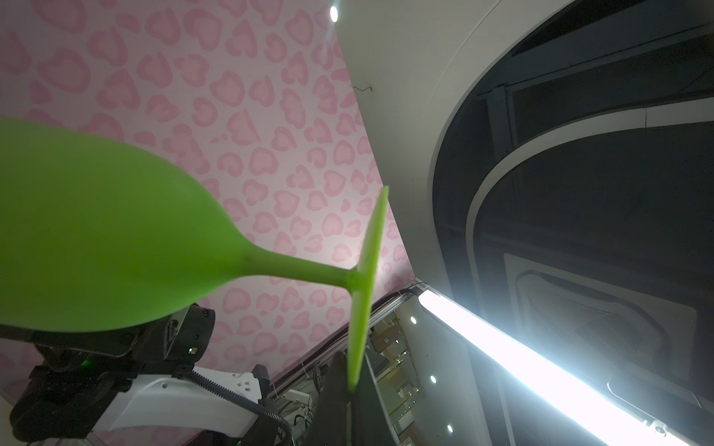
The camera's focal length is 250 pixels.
The spot at (325, 409) is less than 2 inches from camera, true? Write 1 for yes and 0 for no.
0

Is it the spot at (274, 38) or the spot at (618, 282) that's farther from the camera?
The spot at (618, 282)

What is the distance between the camera and the spot at (522, 284)?
Around 78.8 inches

depth of the spot at (261, 326)
Around 28.1 inches

Find the real distance, not the image one, between the spot at (75, 60) and the spot at (548, 16).
Around 67.2 inches

Calculate the distance from the spot at (618, 282) to the spot at (325, 409).
Around 82.0 inches

Tell me if the spot at (75, 60) is beyond 8.6 inches from the camera. Write 1 for yes and 0 for no.
1

